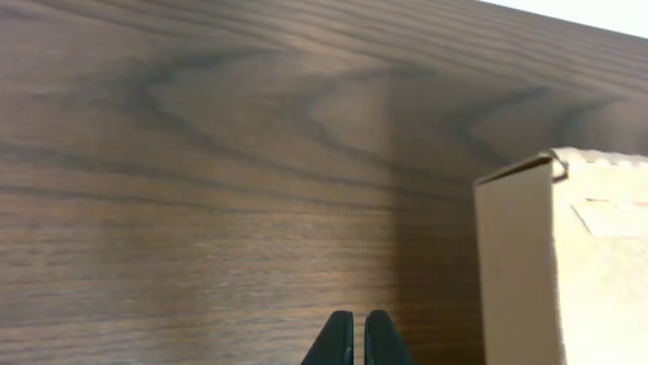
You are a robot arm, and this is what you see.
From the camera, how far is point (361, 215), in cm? Roughly 24.3 centimeters.
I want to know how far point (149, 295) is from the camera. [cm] Maybe 20.3 centimeters.
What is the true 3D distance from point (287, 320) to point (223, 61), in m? Somewhere around 0.148 meters.
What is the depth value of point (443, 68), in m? Close to 0.283 meters.
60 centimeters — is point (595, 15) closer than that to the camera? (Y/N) Y
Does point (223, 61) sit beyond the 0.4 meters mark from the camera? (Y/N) N
